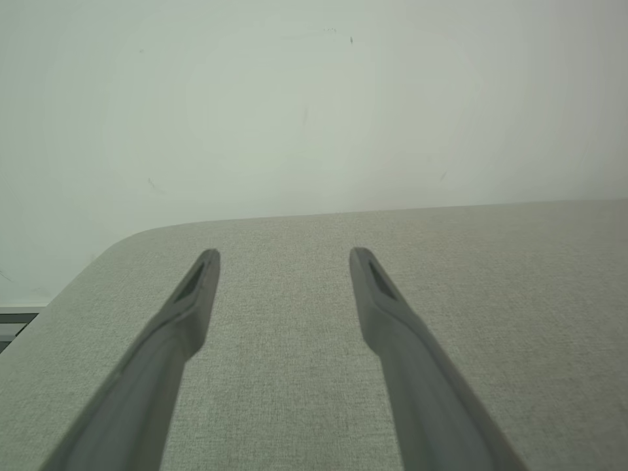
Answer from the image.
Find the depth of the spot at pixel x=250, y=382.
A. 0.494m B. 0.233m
B. 0.233m
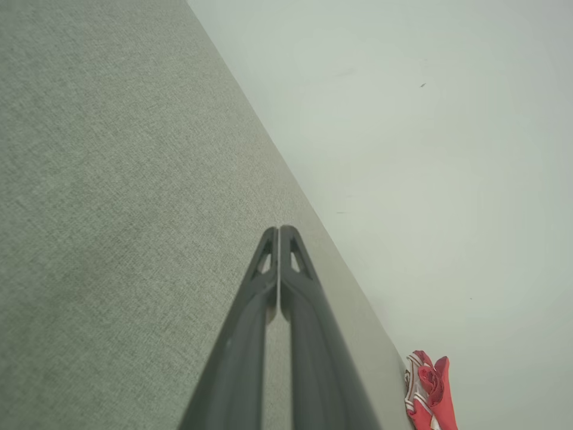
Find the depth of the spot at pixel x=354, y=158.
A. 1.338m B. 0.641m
B. 0.641m
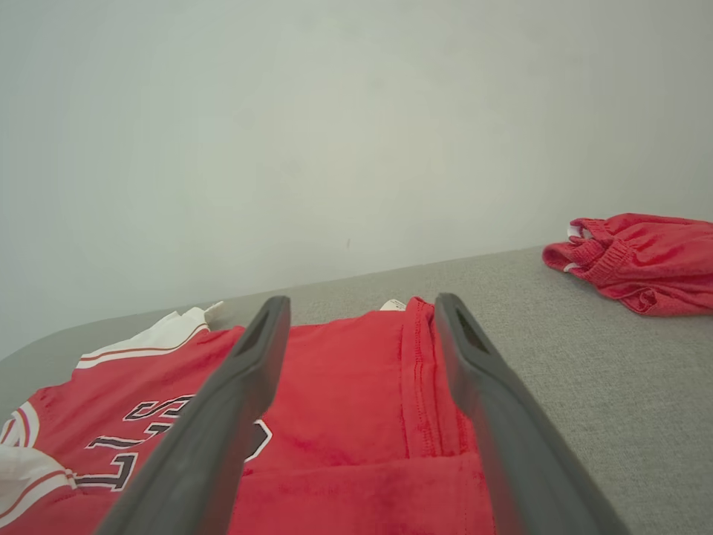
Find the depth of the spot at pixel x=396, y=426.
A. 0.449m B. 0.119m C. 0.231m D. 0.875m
C. 0.231m
